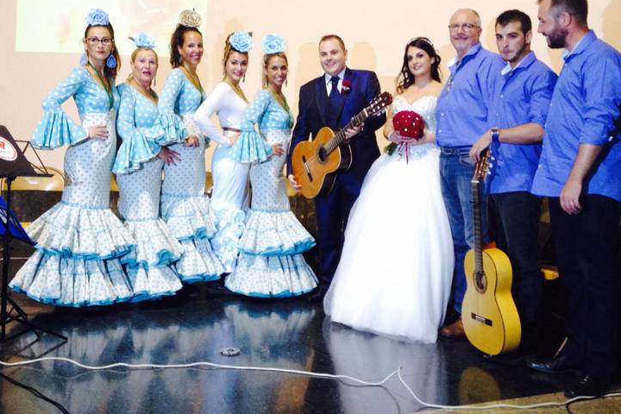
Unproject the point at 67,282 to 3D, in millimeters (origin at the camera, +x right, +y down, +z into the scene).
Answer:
(-1420, 441, 4472)

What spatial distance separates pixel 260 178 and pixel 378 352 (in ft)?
5.53

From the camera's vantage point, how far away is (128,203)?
4807 mm

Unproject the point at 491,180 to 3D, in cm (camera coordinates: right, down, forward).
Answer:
(94, -14, 395)

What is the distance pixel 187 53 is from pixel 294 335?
6.79 feet

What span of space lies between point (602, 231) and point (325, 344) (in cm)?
157

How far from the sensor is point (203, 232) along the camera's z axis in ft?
16.5

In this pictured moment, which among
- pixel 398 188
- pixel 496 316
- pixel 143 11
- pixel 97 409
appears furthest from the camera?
pixel 143 11

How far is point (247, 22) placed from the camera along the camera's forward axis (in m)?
7.04

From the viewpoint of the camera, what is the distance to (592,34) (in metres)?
3.29

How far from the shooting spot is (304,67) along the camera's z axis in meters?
7.09

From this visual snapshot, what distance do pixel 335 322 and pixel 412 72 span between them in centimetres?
157

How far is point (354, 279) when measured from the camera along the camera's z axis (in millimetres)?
4380

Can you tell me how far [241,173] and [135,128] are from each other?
32.7 inches

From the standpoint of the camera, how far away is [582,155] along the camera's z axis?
3147 mm

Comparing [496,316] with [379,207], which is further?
[379,207]

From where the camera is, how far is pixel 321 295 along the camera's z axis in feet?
17.0

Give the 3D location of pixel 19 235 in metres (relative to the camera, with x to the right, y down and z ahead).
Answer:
(-1.50, 0.14, 3.93)

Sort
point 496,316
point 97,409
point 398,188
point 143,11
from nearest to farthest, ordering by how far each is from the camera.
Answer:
point 97,409 < point 496,316 < point 398,188 < point 143,11

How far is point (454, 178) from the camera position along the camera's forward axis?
416 centimetres

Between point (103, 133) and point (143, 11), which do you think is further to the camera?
point (143, 11)

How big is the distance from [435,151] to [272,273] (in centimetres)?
141

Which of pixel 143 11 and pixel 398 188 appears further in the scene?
pixel 143 11
